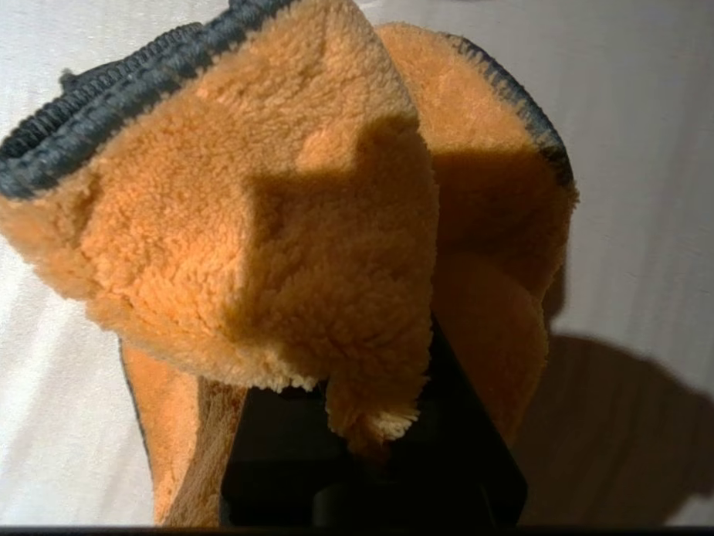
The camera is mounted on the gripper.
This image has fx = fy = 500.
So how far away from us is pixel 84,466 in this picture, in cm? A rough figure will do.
Roughly 17 cm
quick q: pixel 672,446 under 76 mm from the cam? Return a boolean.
False
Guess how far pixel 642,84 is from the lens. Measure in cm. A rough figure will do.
Roughly 17 cm
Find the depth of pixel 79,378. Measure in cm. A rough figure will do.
Roughly 17 cm
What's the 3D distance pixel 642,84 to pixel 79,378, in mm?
Roughly 210 mm
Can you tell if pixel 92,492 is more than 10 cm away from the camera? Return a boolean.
True
